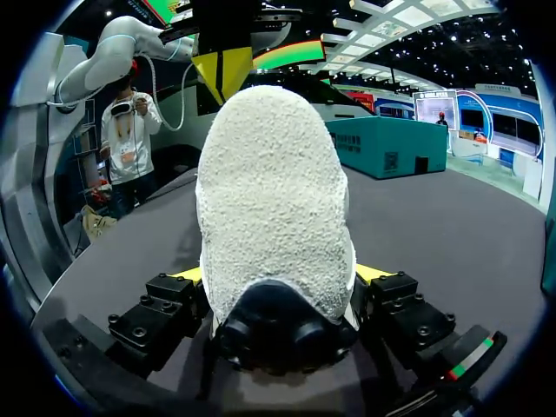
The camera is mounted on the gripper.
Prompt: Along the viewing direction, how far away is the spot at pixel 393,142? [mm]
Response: 340 millimetres

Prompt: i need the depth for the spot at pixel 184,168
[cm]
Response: 241.8 centimetres

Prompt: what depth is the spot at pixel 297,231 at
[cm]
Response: 6.3 centimetres

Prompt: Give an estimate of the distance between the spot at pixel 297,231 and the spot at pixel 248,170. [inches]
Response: 1.1 inches

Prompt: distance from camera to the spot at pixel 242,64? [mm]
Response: 96 millimetres

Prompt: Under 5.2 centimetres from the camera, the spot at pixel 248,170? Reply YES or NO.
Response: NO

